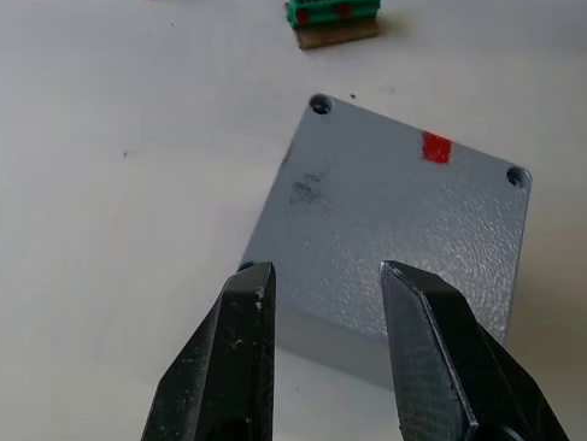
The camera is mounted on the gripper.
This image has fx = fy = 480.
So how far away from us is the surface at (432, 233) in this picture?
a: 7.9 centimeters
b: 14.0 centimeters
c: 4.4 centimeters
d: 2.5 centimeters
b
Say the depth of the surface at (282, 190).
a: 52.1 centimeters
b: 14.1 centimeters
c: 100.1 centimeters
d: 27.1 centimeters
b
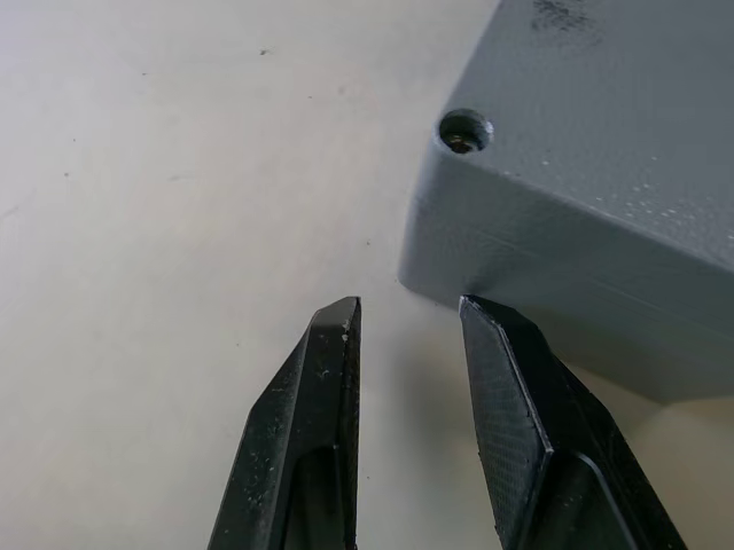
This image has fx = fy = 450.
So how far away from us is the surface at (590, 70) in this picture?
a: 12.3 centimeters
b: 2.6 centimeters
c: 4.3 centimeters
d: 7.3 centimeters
d
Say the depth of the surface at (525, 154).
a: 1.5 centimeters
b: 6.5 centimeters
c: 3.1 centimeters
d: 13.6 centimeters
b
